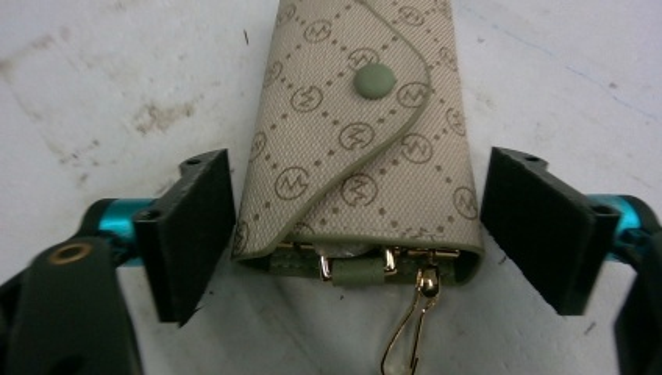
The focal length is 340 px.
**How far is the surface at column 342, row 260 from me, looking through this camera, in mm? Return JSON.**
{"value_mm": 82}

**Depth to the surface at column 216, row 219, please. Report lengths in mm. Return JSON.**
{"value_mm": 83}

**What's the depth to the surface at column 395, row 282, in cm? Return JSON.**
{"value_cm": 9.0}

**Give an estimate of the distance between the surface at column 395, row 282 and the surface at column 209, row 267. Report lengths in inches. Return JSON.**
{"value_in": 1.9}

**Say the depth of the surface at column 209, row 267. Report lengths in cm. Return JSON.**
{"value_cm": 8.6}

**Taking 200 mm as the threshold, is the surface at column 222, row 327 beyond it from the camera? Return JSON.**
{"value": false}

